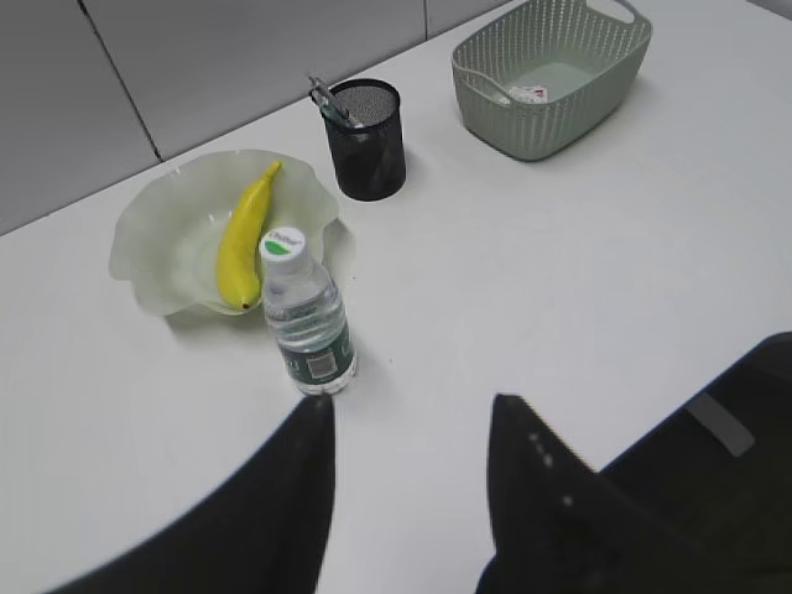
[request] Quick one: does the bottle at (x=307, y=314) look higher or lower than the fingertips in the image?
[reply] higher
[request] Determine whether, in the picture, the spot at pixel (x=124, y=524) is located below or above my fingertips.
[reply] below
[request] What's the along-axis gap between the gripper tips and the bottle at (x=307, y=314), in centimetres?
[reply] 28.3
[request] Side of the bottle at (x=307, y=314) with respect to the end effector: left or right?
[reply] left
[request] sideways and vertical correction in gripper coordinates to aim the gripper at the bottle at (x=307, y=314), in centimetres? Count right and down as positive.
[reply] (-6.6, 10.6)
